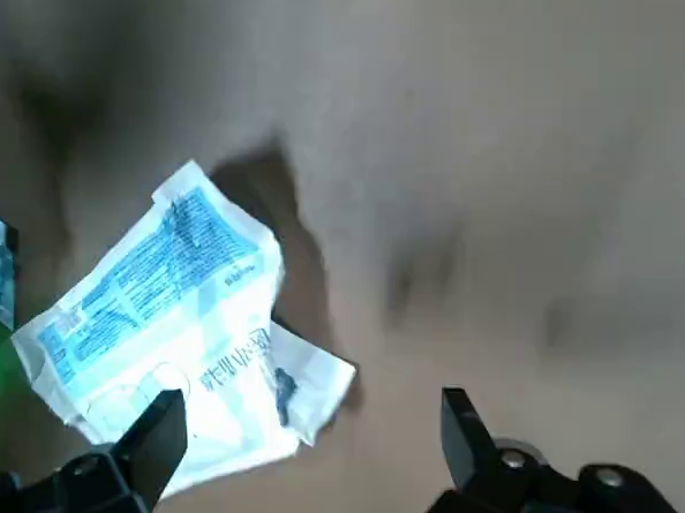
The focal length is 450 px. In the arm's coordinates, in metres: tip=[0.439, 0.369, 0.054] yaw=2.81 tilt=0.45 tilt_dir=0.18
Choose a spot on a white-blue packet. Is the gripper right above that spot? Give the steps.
White-blue packet: pixel (168, 329)
Going straight down, the gripper lands at: (367, 325)
Error right in the image ~ -0.098 m
Error up in the image ~ -0.013 m
Image right, in the arm's axes = (cos(yaw), sin(yaw)) = (cos(2.81), sin(2.81)) = (-0.946, 0.326)
Image up, in the arm's axes = (-sin(yaw), cos(yaw)) = (-0.326, -0.946)
Move = error right * image right + error up * image up = -0.098 * (-0.946, 0.326) + (-0.013) * (-0.326, -0.946) = (0.097, -0.020) m
Goal = tip + move = (0.439, 0.369) + (0.097, -0.020) = (0.536, 0.349) m
Distance to move = sqrt(0.097**2 + (-0.020)**2) = 0.099 m
Lined up (within 0.02 m)? 0.099 >= 0.02, so no
